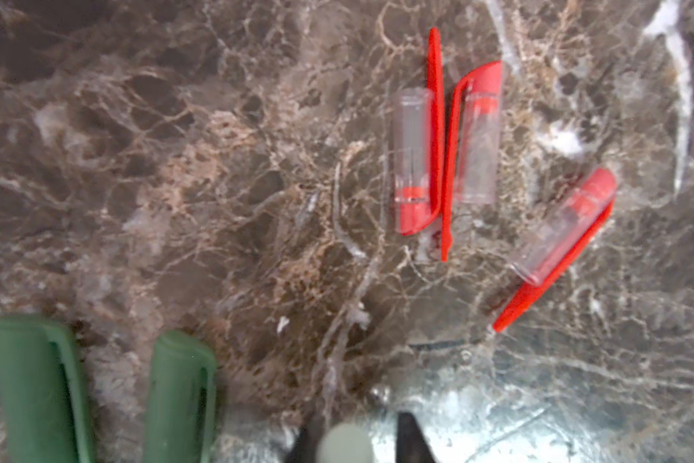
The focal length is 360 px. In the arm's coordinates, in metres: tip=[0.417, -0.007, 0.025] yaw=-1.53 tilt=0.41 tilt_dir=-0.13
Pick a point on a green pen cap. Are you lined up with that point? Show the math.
Green pen cap: pixel (38, 371)
Spot straight below the gripper: (357, 401)
Offset right in the image ≈ -0.083 m
Offset up in the image ≈ 0.016 m
Image right, in the arm's axes = (cos(yaw), sin(yaw)) = (cos(-1.53), sin(-1.53)) = (0.041, -0.999)
Image up, in the arm's axes = (-sin(yaw), cos(yaw)) = (0.999, 0.041)
Move = offset right × image right + offset up × image up = -0.083 × (0.041, -0.999) + 0.016 × (0.999, 0.041) = (0.013, 0.084) m
New position = tip + move = (0.417, -0.007) + (0.013, 0.084) = (0.430, 0.077) m
Length of the move = √(0.013² + 0.084²) = 0.085 m
Lined up (within 0.02 m)? 0.085 ≥ 0.02, so no
